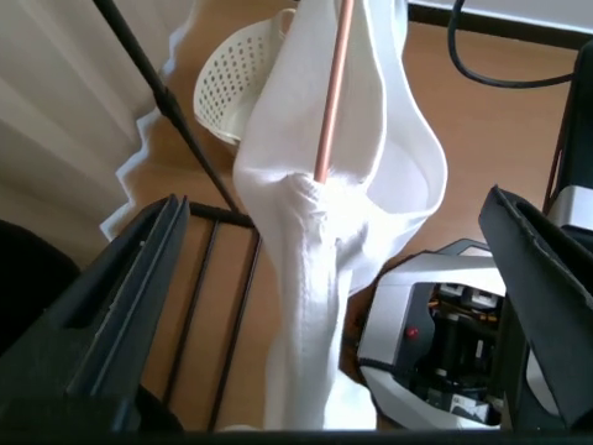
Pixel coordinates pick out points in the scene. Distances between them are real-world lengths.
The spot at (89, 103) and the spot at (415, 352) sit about 115.9 centimeters from each other.
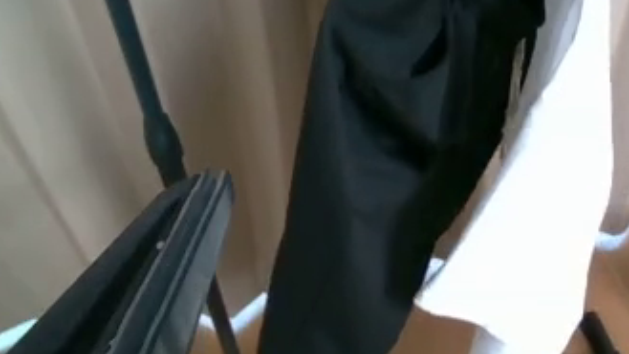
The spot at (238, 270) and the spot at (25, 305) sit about 45.9 centimeters from each other.
